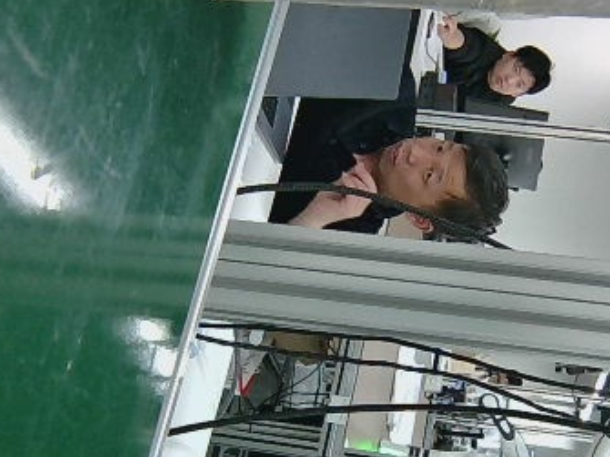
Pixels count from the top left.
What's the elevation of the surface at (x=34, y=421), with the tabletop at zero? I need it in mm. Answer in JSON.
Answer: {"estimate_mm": 0}
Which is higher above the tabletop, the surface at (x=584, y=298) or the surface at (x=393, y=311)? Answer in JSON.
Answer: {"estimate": "surface at (x=584, y=298)"}
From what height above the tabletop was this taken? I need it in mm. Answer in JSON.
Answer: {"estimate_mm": 129}
